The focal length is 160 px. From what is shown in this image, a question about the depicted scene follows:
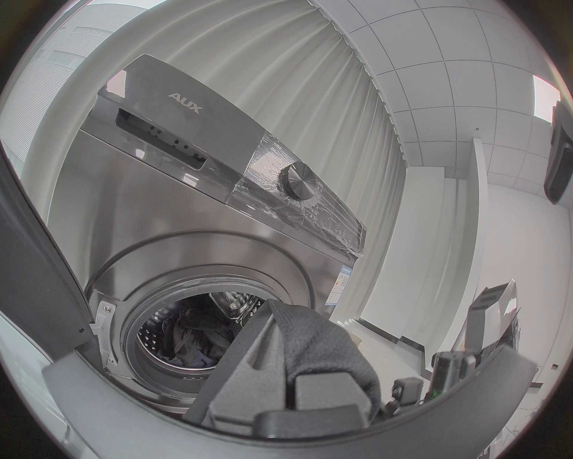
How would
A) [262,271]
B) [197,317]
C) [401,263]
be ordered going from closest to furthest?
[262,271] < [197,317] < [401,263]

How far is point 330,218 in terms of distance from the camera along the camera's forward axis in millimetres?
291

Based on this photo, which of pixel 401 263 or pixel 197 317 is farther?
pixel 401 263

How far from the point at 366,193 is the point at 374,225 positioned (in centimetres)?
45.6

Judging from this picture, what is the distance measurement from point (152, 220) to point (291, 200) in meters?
0.180

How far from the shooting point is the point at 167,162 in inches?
5.22

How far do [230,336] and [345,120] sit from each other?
58.43 inches

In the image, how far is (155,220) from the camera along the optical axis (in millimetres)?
138

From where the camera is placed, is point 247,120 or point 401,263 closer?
point 247,120

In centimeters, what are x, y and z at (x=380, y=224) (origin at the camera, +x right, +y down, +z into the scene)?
(120.7, -5.4, 177.0)

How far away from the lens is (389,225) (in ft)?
6.496

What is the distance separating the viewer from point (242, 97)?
57.8 centimetres

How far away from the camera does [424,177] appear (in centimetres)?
200.3

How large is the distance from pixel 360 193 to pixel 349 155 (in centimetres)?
37.4

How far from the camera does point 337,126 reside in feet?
3.240

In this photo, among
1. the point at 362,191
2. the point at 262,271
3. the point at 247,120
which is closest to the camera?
the point at 247,120

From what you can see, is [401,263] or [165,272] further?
[401,263]

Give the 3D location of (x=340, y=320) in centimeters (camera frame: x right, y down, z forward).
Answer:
(68.7, 113.7, 169.8)

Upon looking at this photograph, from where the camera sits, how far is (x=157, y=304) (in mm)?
151

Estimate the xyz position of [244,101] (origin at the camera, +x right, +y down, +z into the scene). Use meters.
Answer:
(-0.193, -0.602, 0.590)

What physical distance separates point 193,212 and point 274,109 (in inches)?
31.92

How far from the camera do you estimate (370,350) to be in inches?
49.09

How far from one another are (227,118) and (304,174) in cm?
13.2
